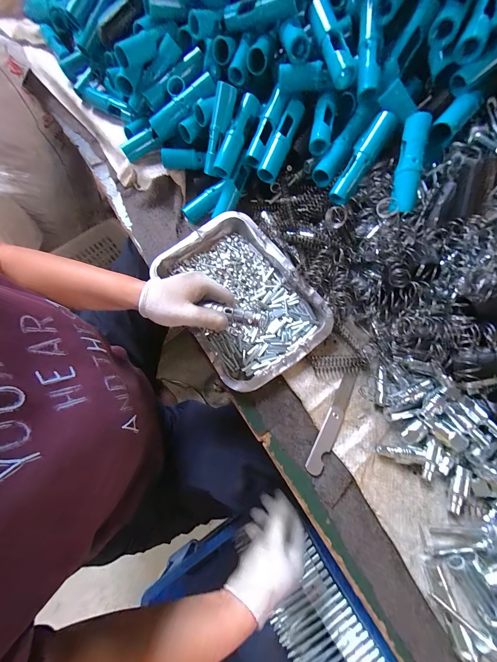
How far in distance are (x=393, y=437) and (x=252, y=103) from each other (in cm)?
53.0

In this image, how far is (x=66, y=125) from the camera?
56.4 cm

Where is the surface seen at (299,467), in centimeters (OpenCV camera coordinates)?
(6.5, 17.3, 32.2)

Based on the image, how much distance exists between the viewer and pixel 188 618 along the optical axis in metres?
0.283

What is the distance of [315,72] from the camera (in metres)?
0.360

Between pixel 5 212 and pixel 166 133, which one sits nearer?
pixel 166 133

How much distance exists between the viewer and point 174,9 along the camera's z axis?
16.00 inches

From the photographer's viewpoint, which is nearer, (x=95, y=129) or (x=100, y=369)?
(x=100, y=369)

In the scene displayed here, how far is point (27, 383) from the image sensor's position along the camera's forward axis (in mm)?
219

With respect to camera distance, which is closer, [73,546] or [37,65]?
[73,546]

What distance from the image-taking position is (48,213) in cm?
80.7

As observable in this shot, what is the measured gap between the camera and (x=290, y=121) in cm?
38.8

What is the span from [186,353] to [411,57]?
940mm

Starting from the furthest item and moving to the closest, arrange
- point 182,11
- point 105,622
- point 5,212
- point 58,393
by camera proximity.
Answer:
1. point 5,212
2. point 182,11
3. point 105,622
4. point 58,393

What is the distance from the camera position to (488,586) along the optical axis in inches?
10.51

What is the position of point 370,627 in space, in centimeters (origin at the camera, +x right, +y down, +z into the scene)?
(19.5, 47.3, 40.4)

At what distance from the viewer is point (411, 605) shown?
0.273 m

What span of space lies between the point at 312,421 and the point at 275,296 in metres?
0.188

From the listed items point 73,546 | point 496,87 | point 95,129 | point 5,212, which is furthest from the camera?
point 5,212

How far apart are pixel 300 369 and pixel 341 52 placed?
42.2 cm

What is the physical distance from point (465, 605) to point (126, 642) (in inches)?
13.94

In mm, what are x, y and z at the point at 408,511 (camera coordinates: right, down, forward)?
(191, 216, 303)

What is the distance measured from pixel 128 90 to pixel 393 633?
2.704 feet
